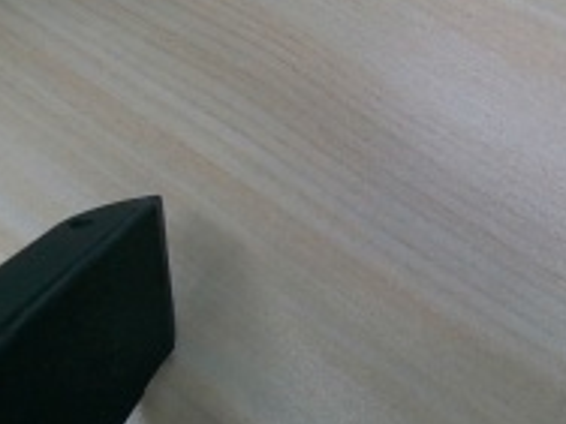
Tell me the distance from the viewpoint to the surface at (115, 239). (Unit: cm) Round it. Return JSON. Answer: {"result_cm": 8}
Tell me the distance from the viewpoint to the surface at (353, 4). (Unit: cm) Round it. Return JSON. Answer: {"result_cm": 12}
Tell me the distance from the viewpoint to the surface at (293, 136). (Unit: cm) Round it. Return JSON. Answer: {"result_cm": 12}
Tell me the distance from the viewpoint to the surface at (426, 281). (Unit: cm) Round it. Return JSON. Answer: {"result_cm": 10}
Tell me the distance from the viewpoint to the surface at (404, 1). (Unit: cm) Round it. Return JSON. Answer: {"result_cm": 12}
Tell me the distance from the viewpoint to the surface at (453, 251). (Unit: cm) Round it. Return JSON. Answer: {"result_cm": 10}
